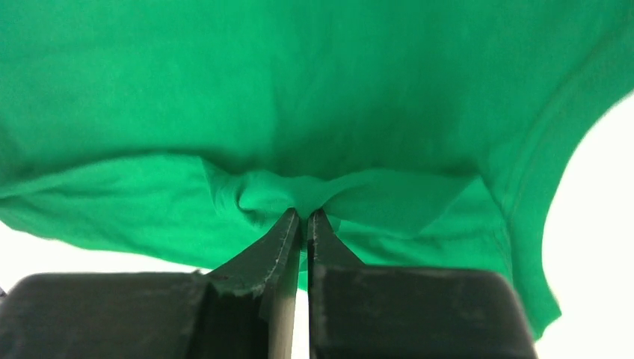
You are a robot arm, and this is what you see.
### On which side, left or right, of the fingers is the green cloth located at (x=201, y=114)?
Left

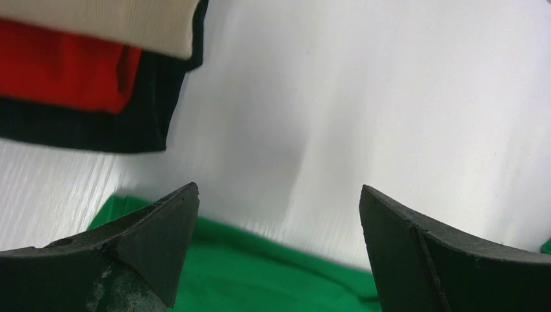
### On which side, left or right, of the fingers is the green cloth located at (x=245, y=274)?
Left

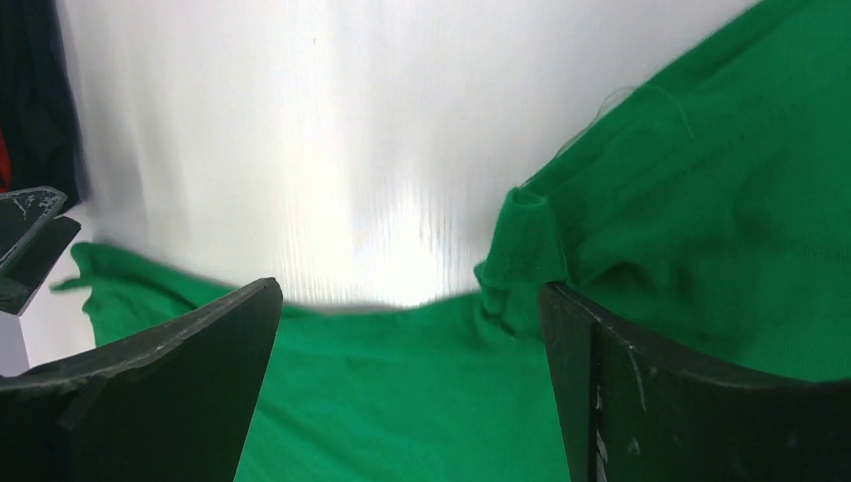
### On which side, left or right, of the fingers is the green cloth located at (x=683, y=215)?
Right

